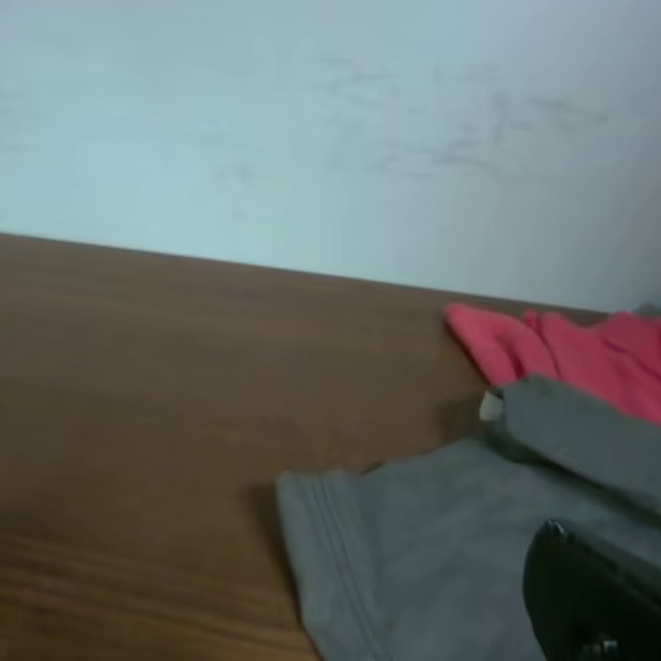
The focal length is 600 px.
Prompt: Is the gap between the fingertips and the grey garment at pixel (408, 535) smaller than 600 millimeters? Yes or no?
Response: Yes.

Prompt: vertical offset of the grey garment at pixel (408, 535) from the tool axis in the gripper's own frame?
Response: 162 millimeters down.

